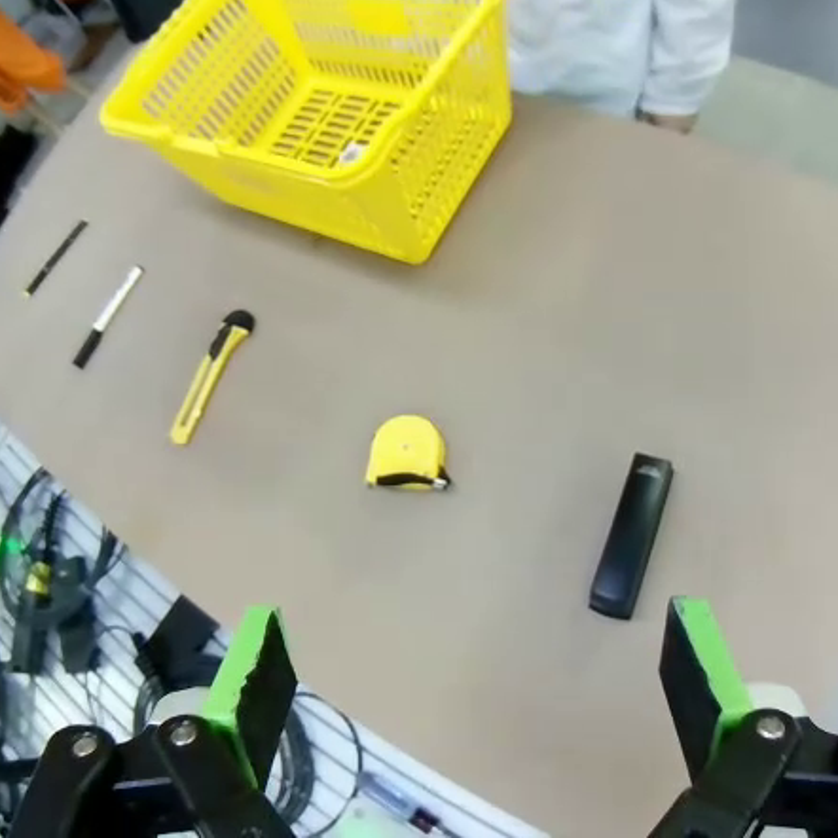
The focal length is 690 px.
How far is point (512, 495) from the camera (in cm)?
53.4
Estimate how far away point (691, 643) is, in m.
0.113
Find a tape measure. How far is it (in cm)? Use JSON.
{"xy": [406, 454], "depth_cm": 54.2}
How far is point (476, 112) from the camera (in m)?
0.562
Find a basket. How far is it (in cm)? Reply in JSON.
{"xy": [317, 88], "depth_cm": 73.9}
